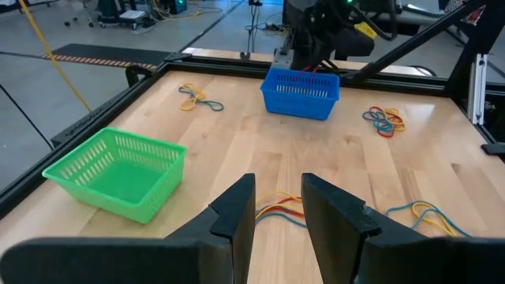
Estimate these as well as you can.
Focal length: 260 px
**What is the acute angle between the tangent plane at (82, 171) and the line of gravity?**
Around 11°.

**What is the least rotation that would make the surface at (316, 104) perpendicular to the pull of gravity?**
Around 81°.

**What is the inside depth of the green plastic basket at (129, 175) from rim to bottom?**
Around 5.6 cm.

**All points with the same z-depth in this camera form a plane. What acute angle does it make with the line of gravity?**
Around 39°.

